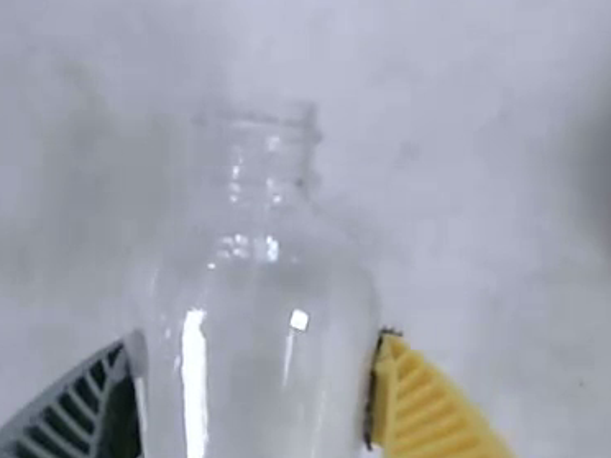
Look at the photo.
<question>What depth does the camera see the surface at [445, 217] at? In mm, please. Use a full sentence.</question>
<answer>The surface at [445, 217] lies at roughly 147 millimetres from the camera.</answer>
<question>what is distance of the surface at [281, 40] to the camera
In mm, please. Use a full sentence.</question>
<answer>The distance between the camera and the surface at [281, 40] comes out to 139 millimetres.</answer>
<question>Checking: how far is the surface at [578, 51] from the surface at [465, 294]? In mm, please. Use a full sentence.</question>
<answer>The surface at [578, 51] and the surface at [465, 294] sit about 50 millimetres from each other.</answer>
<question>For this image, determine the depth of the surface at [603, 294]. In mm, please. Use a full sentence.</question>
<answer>From where the picture was taken, the surface at [603, 294] is about 153 millimetres away.</answer>
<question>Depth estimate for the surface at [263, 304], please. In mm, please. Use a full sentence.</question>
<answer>From where the picture was taken, the surface at [263, 304] is about 134 millimetres away.</answer>
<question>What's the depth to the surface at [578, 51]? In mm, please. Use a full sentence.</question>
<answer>Looking through the camera, the surface at [578, 51] is about 147 millimetres away.</answer>
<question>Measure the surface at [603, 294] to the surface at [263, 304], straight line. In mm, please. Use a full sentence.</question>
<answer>The 3D distance between the surface at [603, 294] and the surface at [263, 304] comes to 69 millimetres.</answer>
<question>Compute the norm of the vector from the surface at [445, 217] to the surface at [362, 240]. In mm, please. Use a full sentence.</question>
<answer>A straight line from the surface at [445, 217] to the surface at [362, 240] would be 17 millimetres long.</answer>
